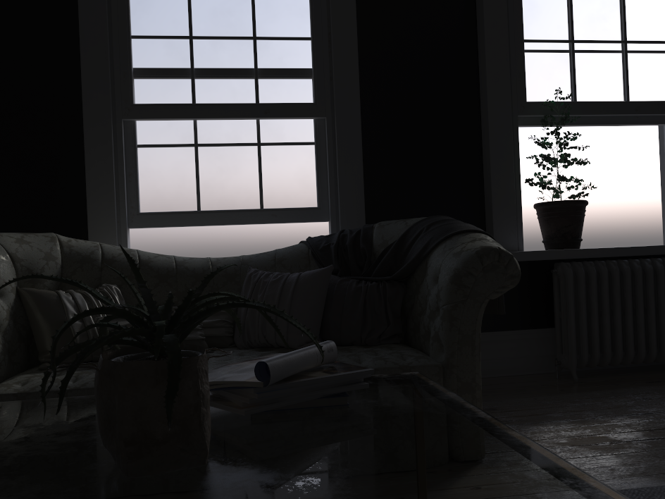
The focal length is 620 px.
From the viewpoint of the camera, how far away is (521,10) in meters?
4.58

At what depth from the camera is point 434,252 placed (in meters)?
3.22

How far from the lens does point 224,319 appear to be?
3460 millimetres

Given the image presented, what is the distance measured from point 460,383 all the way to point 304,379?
62.4 inches

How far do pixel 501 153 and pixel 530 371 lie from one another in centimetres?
161

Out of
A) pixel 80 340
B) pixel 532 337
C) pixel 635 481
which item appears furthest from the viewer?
pixel 532 337

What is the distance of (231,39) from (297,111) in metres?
0.66

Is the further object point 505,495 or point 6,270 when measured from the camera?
point 6,270

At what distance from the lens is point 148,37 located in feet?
13.8

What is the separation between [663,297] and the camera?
4.40 meters

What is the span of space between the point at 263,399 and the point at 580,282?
350 cm

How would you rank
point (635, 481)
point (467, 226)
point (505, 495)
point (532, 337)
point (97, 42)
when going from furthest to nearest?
point (532, 337)
point (97, 42)
point (467, 226)
point (635, 481)
point (505, 495)

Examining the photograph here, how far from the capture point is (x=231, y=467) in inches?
41.7

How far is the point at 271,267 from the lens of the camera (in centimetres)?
372

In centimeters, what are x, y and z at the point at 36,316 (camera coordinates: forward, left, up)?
(309, 146, -33)

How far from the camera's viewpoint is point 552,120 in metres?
4.66

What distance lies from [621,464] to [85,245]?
295cm

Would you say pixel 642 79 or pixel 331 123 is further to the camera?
pixel 642 79

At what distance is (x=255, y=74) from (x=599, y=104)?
254 cm

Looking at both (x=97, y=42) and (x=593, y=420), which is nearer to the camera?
(x=593, y=420)

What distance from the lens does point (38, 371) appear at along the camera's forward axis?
9.70 ft

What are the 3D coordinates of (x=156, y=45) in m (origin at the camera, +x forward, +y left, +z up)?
(4.21, 1.18, 1.37)

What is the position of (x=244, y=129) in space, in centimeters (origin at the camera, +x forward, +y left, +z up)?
(434, 61, 83)
